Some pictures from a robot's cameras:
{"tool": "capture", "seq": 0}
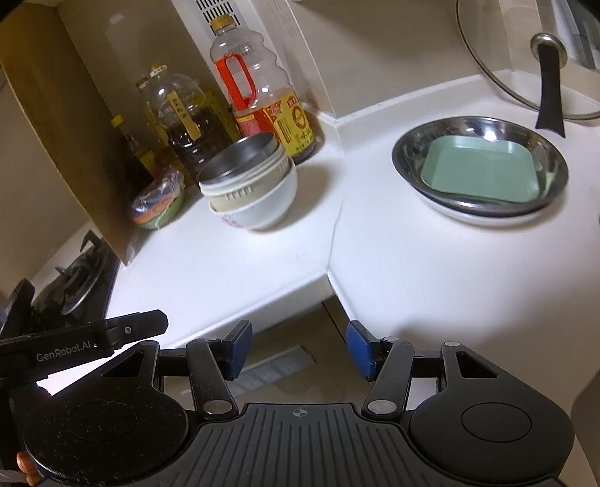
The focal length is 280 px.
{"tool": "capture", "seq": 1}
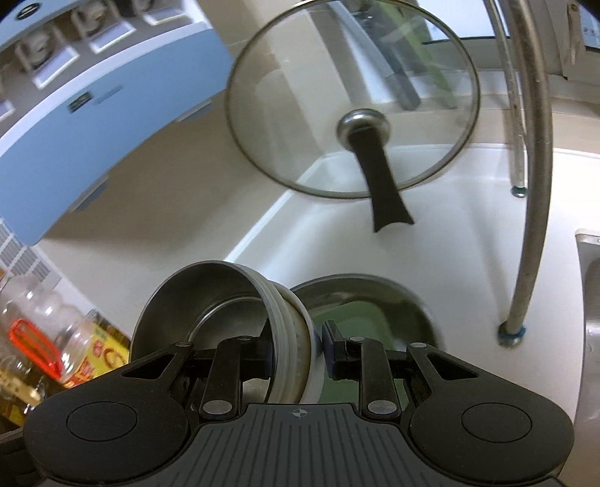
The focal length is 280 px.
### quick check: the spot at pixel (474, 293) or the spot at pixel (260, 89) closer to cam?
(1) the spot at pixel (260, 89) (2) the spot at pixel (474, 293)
(2)

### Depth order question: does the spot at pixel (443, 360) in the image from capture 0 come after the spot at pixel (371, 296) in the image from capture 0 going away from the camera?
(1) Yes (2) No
(2)

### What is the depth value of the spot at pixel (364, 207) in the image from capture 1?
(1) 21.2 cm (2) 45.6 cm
(2)

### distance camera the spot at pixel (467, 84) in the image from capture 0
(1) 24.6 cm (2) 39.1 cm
(2)

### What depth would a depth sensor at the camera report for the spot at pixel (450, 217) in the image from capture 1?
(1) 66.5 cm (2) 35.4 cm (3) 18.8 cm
(2)

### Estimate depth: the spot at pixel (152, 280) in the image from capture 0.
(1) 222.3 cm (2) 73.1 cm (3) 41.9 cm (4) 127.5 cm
(3)

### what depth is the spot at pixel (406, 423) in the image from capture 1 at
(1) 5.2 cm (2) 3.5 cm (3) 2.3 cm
(1)

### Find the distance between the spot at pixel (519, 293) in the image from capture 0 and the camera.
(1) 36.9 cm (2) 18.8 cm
(2)

